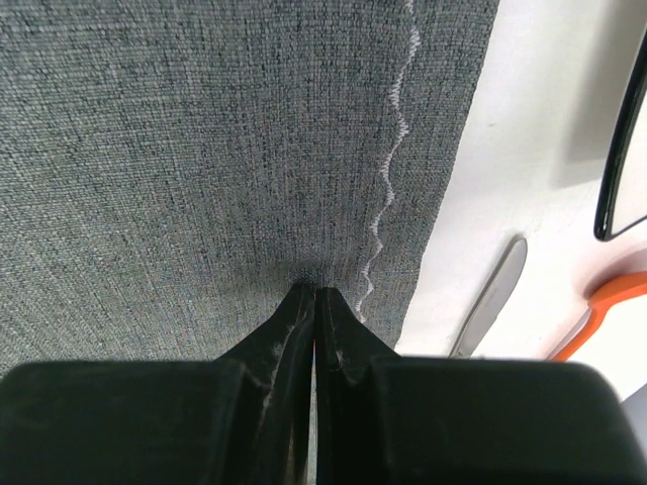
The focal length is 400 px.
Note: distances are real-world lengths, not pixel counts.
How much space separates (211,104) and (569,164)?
4.59 inches

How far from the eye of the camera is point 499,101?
104 millimetres

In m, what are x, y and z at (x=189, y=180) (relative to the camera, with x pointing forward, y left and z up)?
(0.102, 0.039, 0.018)

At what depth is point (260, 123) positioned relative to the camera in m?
0.096

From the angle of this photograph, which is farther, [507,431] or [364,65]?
[364,65]

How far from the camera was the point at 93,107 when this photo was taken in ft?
0.281

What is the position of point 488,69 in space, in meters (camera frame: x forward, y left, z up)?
(0.096, -0.039, 0.045)

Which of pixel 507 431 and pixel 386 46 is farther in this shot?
pixel 386 46

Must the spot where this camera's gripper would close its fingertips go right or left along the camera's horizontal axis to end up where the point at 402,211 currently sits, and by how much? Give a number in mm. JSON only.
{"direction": "right", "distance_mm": 25}

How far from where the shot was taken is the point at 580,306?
22.2 cm

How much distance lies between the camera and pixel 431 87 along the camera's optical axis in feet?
0.313

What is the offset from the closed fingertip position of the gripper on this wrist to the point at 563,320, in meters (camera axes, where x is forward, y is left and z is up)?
(0.080, -0.139, -0.025)

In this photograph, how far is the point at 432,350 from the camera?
0.209 m

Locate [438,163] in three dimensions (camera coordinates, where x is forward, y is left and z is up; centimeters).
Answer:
(11.2, -3.1, 2.4)

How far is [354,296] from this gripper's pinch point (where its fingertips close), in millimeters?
11

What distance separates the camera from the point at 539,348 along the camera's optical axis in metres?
0.251

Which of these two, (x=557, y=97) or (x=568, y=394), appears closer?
(x=568, y=394)

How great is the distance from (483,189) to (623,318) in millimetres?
198

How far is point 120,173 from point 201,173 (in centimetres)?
2.0

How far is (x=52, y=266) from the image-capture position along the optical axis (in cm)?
11.3

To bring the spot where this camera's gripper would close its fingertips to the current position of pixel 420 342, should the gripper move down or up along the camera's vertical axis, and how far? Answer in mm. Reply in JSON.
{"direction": "down", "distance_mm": 30}

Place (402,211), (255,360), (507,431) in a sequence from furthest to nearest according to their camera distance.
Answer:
(402,211) > (255,360) > (507,431)

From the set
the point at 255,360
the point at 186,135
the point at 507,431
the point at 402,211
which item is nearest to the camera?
the point at 507,431

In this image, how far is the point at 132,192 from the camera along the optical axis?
0.102 metres

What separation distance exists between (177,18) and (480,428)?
89 millimetres

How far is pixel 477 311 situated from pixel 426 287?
0.150ft

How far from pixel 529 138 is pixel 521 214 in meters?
0.036
